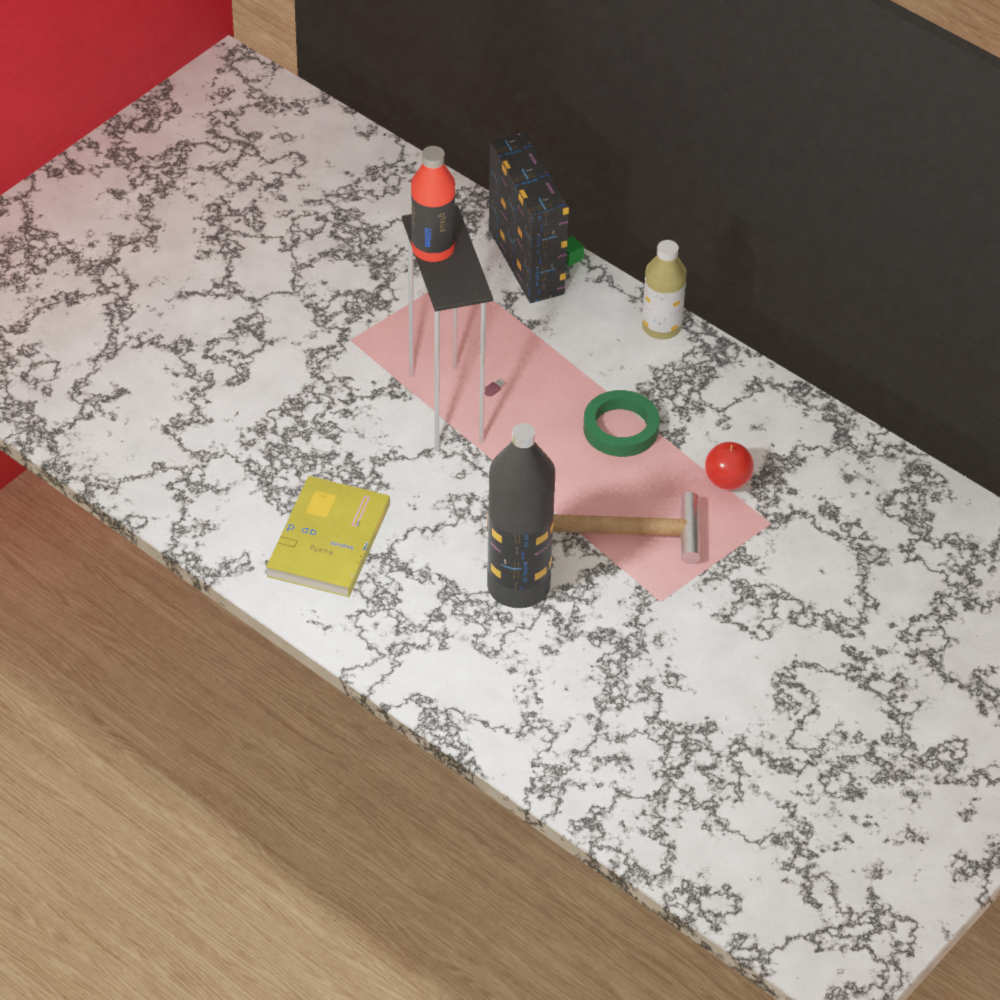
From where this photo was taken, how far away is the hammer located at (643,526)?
From where the picture was taken, the hammer located at (643,526) is about 427 centimetres away.
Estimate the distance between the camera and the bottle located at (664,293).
Relative to the camera, the bottle located at (664,293) sits at a depth of 447 centimetres.
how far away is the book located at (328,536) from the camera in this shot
The book located at (328,536) sits 425 centimetres from the camera.
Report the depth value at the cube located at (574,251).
The camera's distance to the cube located at (574,251) comes out to 462 centimetres.
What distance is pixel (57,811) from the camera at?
Pixel (57,811) appears at a camera distance of 470 centimetres.
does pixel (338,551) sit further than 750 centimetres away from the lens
no
